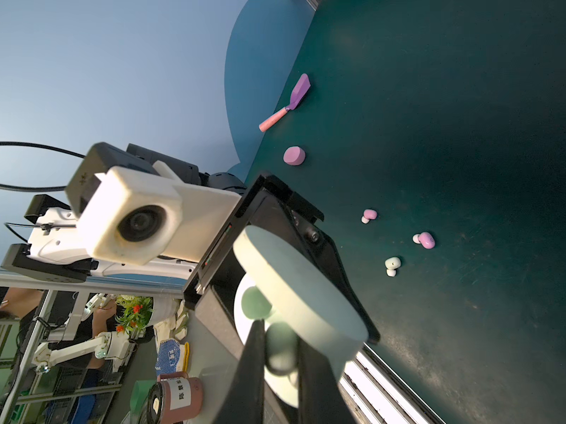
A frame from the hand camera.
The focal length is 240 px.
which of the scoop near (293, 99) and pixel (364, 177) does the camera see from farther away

scoop near (293, 99)

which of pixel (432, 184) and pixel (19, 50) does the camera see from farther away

pixel (19, 50)

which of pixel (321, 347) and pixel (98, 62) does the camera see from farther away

pixel (98, 62)

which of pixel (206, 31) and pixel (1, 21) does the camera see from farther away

pixel (206, 31)

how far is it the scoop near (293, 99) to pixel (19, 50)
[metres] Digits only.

0.613

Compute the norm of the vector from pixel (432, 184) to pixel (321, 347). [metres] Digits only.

0.360

